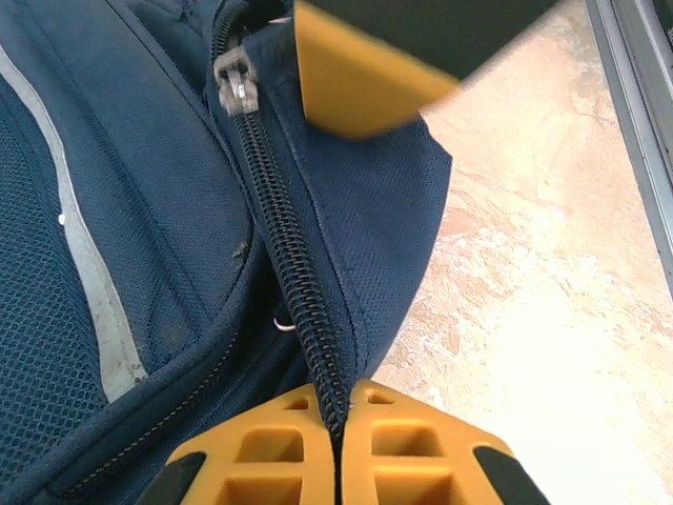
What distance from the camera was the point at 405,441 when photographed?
7.2 cm

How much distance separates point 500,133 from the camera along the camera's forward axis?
0.234 m

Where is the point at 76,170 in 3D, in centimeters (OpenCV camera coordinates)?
(-7.4, -2.3, 11.7)

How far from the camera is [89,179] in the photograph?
0.116 metres

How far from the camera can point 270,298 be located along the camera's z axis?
10.4cm

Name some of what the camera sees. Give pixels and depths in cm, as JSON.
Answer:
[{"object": "silver zipper slider", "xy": [236, 83], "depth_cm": 9.8}]

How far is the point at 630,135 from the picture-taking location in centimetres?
23.0

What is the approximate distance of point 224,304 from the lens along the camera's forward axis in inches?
3.79

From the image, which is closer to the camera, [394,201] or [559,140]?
[394,201]

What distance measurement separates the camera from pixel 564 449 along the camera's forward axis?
150 mm

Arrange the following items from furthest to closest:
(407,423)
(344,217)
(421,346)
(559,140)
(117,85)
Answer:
1. (559,140)
2. (421,346)
3. (117,85)
4. (344,217)
5. (407,423)

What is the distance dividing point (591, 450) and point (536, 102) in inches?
7.54

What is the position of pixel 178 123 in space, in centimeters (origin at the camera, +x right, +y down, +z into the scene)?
(-4.5, -3.7, 12.0)

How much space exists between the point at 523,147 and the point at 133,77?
7.74 inches

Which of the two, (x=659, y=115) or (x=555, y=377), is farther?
(x=659, y=115)

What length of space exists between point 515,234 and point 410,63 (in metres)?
0.147

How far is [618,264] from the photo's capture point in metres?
0.187

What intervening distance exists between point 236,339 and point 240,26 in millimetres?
78
